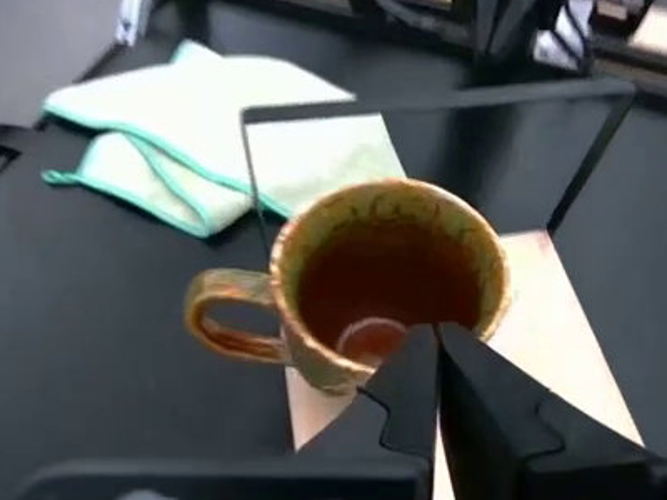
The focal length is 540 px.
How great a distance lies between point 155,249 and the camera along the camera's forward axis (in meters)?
0.425

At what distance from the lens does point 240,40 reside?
57.2cm

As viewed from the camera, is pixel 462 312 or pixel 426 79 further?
pixel 426 79

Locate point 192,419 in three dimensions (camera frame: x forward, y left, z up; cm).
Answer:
(35.2, 8.9, -10.9)

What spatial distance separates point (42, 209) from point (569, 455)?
0.469 metres

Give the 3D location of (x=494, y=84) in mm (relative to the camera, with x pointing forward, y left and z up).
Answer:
(538, -165, 170)

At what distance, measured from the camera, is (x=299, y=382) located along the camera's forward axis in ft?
1.039

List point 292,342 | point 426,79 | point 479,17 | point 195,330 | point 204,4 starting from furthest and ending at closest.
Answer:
point 204,4
point 426,79
point 479,17
point 195,330
point 292,342

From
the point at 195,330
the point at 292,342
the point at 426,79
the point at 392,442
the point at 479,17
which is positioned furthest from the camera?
the point at 426,79

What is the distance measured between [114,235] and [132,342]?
0.095 m

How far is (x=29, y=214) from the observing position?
442mm

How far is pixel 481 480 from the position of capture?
0.072 meters

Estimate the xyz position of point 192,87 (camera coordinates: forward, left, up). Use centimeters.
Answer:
(47.9, 12.1, 14.1)

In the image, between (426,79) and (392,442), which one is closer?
(392,442)

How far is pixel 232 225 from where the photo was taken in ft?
1.438

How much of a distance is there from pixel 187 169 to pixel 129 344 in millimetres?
148

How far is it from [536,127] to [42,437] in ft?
1.240

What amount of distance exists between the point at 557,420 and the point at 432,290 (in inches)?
8.97

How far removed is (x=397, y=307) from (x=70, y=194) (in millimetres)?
294

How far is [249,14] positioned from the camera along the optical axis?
0.598 metres

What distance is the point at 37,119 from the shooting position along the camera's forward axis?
1.630 ft

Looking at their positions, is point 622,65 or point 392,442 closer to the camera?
point 392,442

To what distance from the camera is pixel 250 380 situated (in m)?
0.366
